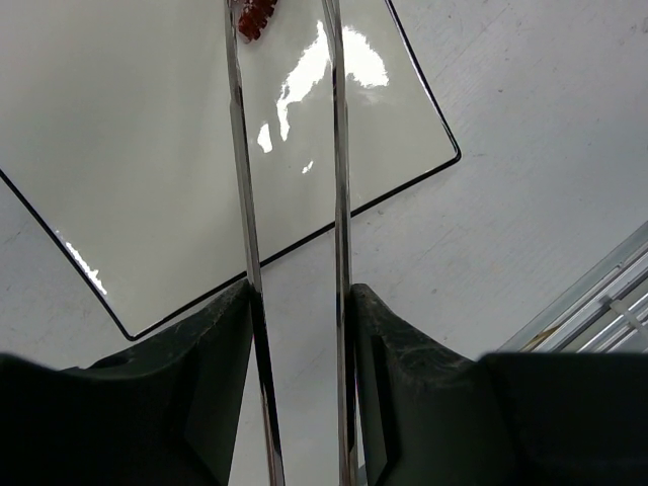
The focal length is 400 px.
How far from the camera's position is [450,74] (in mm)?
219

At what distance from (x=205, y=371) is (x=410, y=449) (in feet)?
0.17

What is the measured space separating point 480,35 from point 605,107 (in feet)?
0.29

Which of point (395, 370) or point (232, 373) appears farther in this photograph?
point (232, 373)

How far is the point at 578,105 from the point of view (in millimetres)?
229

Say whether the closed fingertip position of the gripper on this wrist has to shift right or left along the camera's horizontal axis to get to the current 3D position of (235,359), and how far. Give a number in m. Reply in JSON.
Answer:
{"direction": "left", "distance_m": 0.021}

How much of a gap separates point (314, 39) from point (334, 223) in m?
0.10

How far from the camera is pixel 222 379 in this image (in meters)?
0.11

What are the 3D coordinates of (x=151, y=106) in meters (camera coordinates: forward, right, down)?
(0.206, -0.086, -0.073)

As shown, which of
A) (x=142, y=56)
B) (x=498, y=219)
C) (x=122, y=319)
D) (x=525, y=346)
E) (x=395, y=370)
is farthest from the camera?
(x=525, y=346)

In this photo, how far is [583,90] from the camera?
0.743 ft

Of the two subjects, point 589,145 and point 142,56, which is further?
point 589,145

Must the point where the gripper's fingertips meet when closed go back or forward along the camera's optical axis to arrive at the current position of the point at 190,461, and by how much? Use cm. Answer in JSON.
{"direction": "back", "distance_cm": 6.6}

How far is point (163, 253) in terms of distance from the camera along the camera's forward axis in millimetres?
225

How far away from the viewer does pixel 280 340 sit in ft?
0.87

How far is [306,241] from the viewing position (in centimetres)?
23.0

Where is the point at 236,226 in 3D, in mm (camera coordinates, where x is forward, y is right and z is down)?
(225, -45, -12)

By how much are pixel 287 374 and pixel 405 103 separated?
188 millimetres

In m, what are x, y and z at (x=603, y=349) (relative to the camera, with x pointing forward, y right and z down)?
(0.289, 0.212, 0.076)

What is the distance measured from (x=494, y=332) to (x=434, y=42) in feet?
0.63

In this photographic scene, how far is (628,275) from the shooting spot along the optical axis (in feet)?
0.89

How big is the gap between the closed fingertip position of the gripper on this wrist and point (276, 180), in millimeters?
91

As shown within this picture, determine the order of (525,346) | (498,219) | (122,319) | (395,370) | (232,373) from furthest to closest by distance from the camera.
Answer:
(525,346) > (498,219) > (122,319) > (232,373) > (395,370)

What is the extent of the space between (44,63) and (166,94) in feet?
0.20

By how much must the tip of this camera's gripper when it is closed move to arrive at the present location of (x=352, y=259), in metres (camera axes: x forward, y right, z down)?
(0.100, 0.028, -0.009)

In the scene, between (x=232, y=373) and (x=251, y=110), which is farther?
(x=251, y=110)

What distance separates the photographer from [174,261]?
0.23 meters
